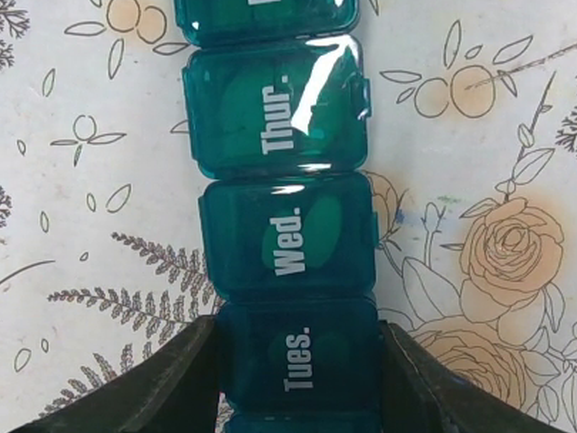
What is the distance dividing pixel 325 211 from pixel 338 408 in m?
0.048

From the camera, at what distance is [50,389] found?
0.548ft

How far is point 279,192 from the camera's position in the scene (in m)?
0.126

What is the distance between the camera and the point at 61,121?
0.155 m

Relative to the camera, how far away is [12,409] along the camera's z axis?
0.170 m

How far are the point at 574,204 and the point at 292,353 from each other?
81mm

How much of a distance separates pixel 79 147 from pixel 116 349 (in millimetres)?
58

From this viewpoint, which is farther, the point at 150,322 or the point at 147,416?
the point at 150,322

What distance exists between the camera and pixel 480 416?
8.0 cm

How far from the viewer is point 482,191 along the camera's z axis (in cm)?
14.4

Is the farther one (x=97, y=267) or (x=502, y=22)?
(x=97, y=267)

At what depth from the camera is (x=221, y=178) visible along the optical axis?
13.1 cm

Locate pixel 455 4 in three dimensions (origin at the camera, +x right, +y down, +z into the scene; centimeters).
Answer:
(4.1, -5.1, 13.9)

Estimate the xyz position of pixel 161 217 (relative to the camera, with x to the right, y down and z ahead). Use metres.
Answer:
(-0.035, 0.000, 0.155)

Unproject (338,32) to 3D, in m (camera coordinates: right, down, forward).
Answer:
(0.011, -0.039, 0.122)

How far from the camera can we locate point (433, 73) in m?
0.142

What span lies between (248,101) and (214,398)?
0.069m

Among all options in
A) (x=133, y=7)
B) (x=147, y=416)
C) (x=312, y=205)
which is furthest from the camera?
(x=133, y=7)

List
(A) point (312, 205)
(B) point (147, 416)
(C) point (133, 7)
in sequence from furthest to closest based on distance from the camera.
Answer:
(C) point (133, 7) > (A) point (312, 205) > (B) point (147, 416)

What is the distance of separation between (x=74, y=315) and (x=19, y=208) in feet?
0.111

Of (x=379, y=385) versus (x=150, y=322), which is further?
(x=150, y=322)

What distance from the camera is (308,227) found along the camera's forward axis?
126 millimetres

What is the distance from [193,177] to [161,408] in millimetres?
79
